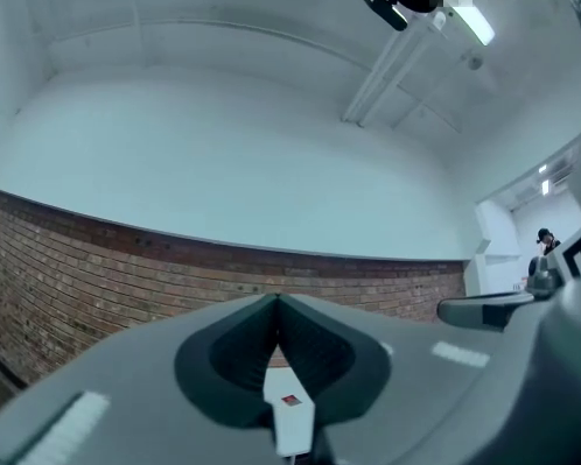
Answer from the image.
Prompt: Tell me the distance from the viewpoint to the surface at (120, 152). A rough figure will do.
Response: 68 cm

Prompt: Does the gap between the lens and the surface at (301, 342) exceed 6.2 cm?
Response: yes

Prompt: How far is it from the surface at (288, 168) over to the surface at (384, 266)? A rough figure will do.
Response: 95 cm

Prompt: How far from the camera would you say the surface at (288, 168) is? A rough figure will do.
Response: 101 cm

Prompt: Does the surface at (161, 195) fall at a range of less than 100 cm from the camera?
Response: yes

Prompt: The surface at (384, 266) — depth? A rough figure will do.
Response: 119 cm

